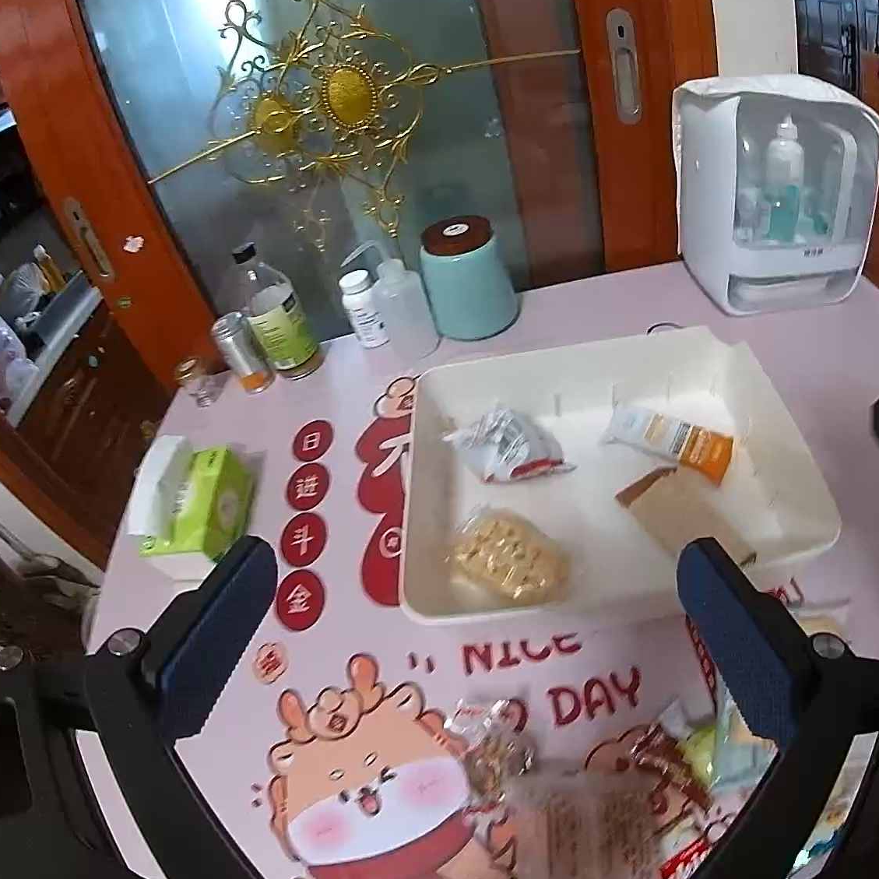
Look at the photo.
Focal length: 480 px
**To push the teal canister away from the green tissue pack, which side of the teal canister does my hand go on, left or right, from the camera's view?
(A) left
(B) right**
(A) left

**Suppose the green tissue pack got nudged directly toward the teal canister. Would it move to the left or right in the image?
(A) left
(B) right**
(B) right

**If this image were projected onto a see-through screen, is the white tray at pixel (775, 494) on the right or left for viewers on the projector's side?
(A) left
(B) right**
(B) right

